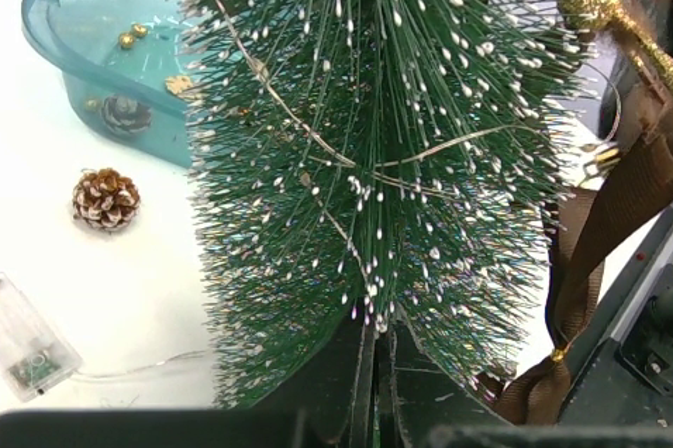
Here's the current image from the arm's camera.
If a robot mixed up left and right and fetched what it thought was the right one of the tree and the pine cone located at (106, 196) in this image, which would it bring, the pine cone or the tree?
The pine cone

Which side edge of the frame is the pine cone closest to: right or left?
Left

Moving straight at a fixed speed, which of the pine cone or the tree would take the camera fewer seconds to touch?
The tree

